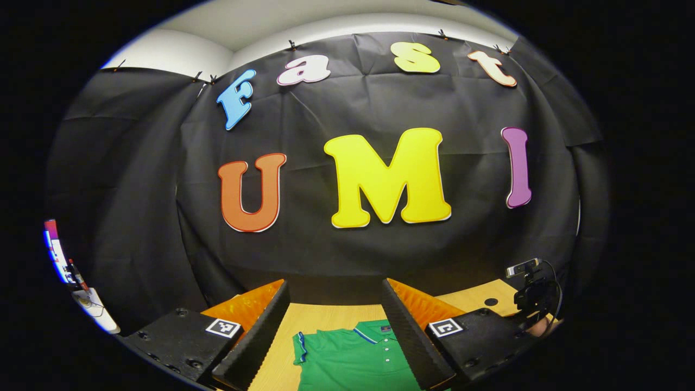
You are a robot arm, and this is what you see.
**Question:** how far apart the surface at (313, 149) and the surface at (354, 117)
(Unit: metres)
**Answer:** About 0.145 metres

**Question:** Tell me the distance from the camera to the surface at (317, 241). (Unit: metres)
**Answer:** About 0.427 metres

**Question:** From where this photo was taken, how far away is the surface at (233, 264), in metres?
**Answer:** About 0.450 metres

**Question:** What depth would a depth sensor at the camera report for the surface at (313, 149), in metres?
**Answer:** About 0.420 metres

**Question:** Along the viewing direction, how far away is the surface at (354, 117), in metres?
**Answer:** About 0.407 metres

